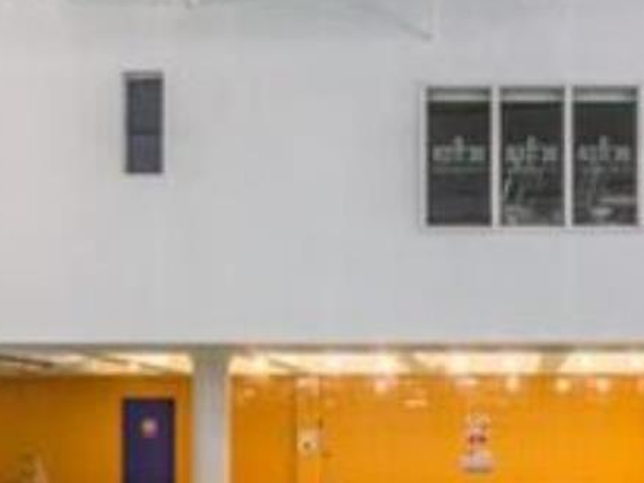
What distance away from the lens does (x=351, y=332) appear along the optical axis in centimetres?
1660

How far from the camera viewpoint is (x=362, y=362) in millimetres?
22225

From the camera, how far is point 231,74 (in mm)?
16925

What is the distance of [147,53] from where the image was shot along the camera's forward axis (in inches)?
674

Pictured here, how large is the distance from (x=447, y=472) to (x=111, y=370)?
5.66 metres

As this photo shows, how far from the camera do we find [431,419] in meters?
24.9

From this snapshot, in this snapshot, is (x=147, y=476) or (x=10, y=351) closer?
(x=10, y=351)

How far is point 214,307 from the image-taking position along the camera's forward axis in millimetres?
16859

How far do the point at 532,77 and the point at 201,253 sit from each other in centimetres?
410

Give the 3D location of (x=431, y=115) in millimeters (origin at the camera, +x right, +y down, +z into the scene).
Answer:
(1192, -1369, 16598)

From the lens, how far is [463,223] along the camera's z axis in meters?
16.5

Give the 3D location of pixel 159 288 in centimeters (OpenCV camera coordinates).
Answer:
(-177, 53, 1697)

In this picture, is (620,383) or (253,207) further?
(620,383)

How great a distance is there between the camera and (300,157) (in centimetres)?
1673

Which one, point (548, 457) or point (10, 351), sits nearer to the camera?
point (10, 351)

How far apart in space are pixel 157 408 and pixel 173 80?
10.6 m

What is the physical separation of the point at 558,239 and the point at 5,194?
20.0 ft

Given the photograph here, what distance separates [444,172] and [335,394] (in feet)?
30.7

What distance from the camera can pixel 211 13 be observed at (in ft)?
55.8

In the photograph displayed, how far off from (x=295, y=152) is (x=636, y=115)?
3.73 metres

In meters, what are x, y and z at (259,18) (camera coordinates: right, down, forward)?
(-0.66, -2.42, 16.91)
